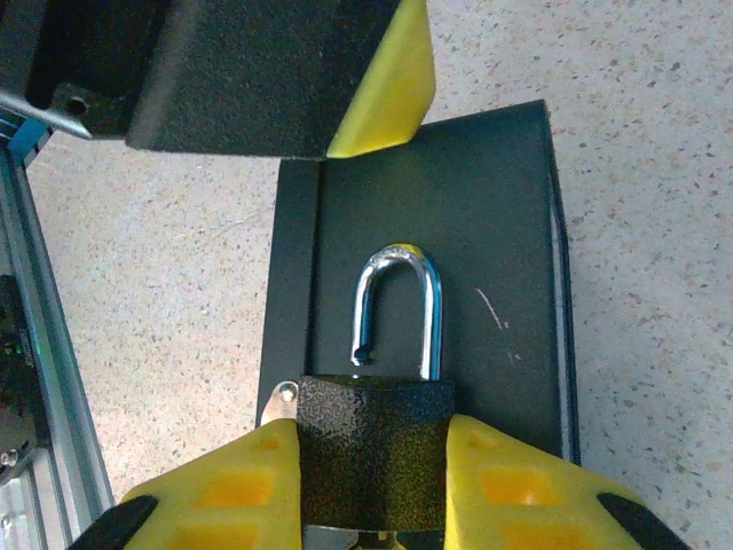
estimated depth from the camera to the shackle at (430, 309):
107mm.
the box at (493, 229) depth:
111mm.
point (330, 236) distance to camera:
132mm.
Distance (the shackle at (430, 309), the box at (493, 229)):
26mm.
